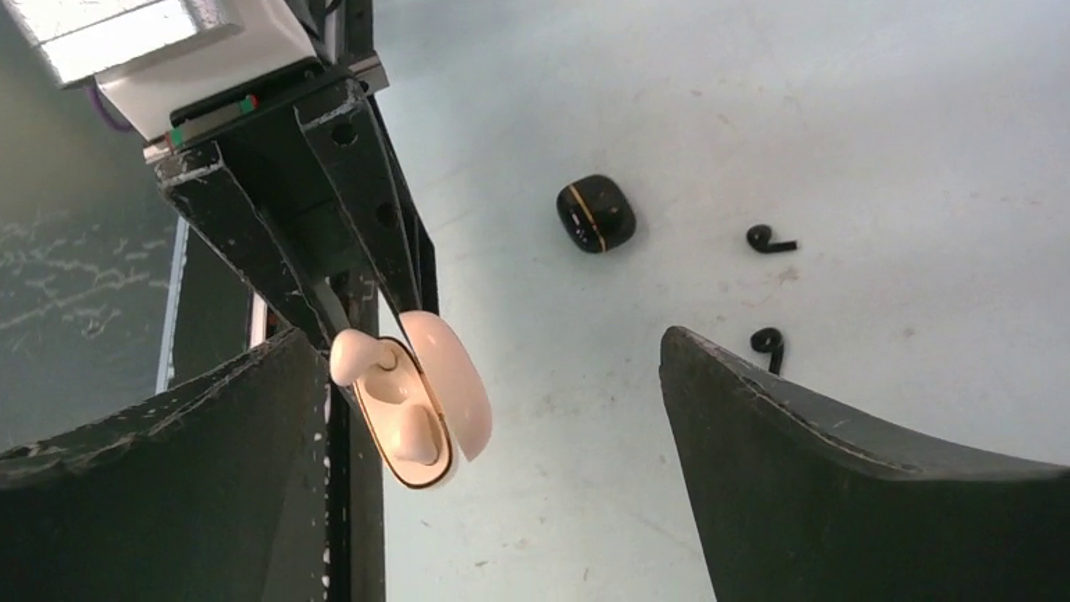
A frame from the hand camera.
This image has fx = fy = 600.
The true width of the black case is 43mm.
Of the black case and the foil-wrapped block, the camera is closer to the foil-wrapped block.
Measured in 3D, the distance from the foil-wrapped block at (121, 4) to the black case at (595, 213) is 300mm.
